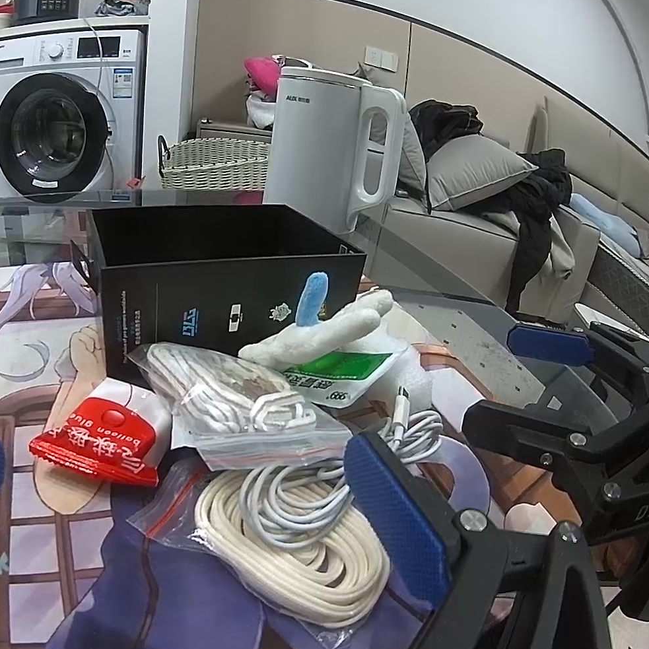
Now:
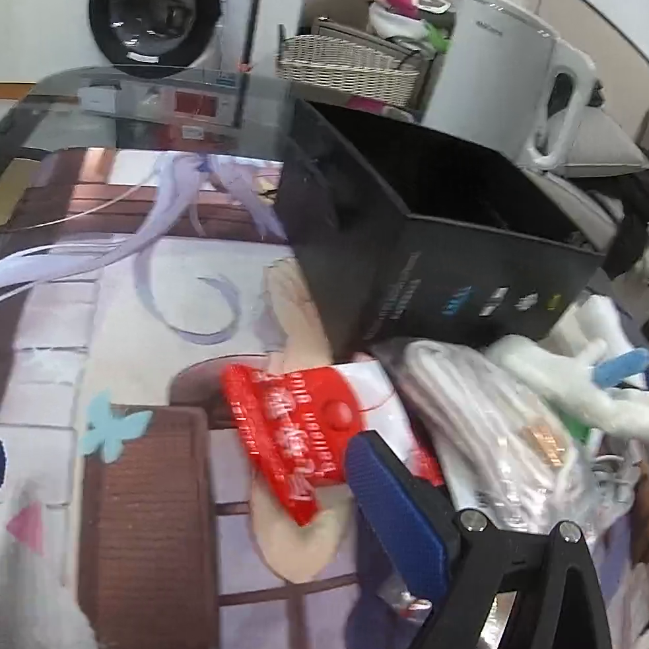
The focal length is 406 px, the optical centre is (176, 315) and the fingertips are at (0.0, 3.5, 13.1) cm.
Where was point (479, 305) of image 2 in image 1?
[225, 323]
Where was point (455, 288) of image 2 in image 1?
[183, 312]
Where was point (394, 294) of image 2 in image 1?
[124, 324]
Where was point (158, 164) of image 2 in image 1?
[14, 275]
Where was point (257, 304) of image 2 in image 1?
[61, 355]
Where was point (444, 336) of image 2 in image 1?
[187, 344]
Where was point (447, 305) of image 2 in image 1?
[184, 327]
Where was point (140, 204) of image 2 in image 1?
out of view
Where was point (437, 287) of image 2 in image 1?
[168, 315]
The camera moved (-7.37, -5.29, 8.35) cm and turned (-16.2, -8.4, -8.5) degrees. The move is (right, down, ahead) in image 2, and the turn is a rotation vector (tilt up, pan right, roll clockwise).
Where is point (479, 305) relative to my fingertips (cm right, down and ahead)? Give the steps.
Same point in image 1: (225, 323)
Lens distortion: too large to triangulate
Depth by eye ≈ 14.8 cm
Right of the camera ≈ 13.9 cm
Down from the camera ≈ -0.5 cm
Offset = (right, down, depth) − fingertips = (13.9, -0.5, 14.8) − (0.0, 3.5, 13.1) = (13.9, -4.0, 1.7) cm
Would closing now pinch that exact spot? no
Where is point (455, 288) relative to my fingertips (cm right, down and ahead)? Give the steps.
Same point in image 1: (183, 312)
Lens distortion: too large to triangulate
Depth by eye ≈ 13.8 cm
Right of the camera ≈ 11.5 cm
Down from the camera ≈ -1.1 cm
Offset = (right, down, depth) − fingertips = (11.5, -1.1, 13.8) − (0.0, 3.5, 13.1) = (11.5, -4.6, 0.7) cm
Would closing now pinch that exact spot? no
